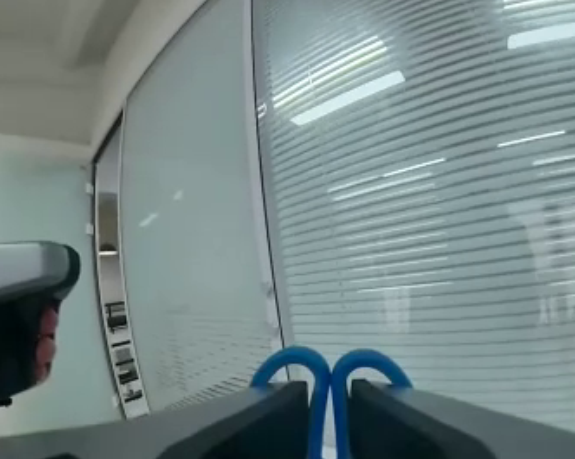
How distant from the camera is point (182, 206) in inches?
35.07

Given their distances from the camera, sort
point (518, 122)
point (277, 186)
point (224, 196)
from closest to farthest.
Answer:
1. point (518, 122)
2. point (277, 186)
3. point (224, 196)

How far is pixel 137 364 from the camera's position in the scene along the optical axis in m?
1.221

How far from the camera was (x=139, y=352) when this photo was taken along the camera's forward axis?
1188 mm

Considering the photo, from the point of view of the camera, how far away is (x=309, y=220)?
0.567 m

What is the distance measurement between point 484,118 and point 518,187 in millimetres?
128

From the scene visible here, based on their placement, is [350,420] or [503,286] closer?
[350,420]

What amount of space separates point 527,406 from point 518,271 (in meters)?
0.237

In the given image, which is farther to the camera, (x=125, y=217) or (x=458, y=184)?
(x=125, y=217)

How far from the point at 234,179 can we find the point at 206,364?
60.2cm

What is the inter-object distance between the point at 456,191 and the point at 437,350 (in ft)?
0.914

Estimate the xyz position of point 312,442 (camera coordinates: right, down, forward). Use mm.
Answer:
(9, 94, 94)

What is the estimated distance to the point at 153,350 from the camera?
3.527 ft

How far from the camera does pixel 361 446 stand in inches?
3.29

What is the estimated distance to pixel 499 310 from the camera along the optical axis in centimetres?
31.8

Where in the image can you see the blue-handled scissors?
[328, 397]

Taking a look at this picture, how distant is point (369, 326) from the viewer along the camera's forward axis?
0.467 m

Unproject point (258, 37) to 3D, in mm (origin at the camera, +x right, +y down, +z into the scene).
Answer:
(-99, -580, 710)
